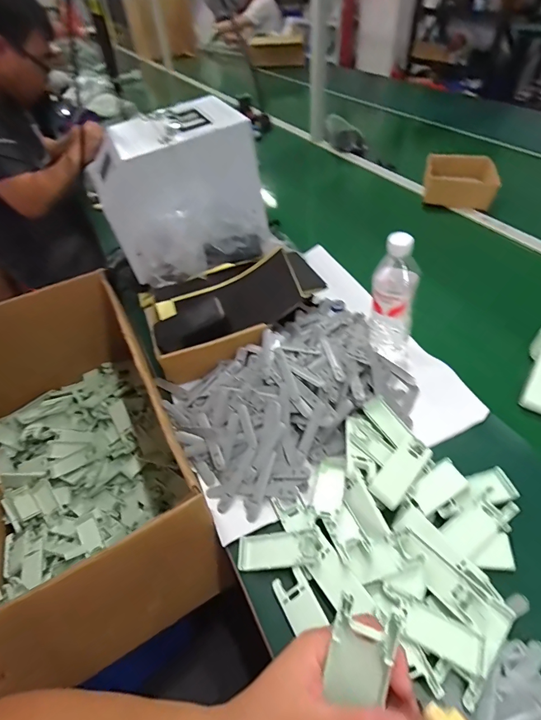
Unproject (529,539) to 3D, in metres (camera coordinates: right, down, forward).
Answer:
(0.322, 0.223, 0.483)

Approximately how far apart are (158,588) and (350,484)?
0.975ft

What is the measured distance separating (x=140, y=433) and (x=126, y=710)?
681 mm

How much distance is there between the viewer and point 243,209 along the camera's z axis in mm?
829

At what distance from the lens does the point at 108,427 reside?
962 mm

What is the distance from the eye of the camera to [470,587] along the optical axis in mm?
414

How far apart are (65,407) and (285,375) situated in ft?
2.223

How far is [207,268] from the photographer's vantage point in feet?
2.609

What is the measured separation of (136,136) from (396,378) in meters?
0.809

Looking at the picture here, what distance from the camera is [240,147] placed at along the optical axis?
2.376 feet

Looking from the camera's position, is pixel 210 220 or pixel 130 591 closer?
pixel 130 591

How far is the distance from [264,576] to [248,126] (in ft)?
2.440

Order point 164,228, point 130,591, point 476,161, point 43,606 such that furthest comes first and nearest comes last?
point 476,161 → point 164,228 → point 130,591 → point 43,606

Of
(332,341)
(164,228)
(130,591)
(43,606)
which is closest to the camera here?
(43,606)

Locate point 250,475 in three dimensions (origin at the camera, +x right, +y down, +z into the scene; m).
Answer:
(-0.027, 0.163, 0.541)

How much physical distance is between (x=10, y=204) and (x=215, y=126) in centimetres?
96.1

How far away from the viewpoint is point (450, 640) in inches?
15.49

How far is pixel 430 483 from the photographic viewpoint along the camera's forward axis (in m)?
0.509

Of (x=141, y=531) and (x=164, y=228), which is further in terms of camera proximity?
(x=164, y=228)

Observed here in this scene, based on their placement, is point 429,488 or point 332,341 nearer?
point 429,488

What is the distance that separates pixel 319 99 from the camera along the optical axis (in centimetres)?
147.4

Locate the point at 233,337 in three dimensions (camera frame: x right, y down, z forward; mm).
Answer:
(-64, -38, 657)

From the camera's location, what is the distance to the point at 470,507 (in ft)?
1.581
